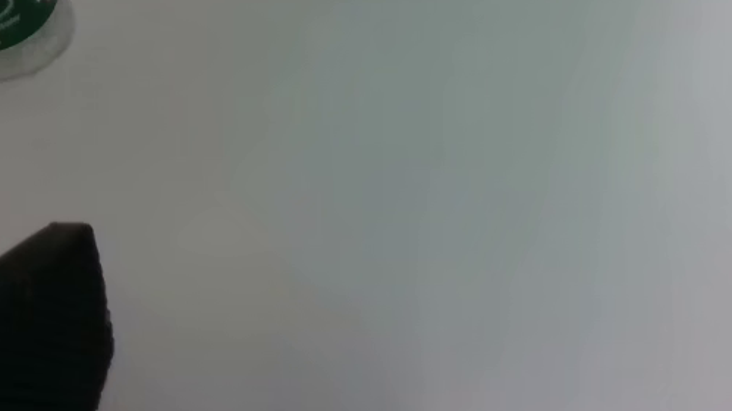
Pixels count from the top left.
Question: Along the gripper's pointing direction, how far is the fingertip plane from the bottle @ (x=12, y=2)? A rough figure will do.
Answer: 0.27 metres more.

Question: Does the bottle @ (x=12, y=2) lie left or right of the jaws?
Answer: Left, I think.

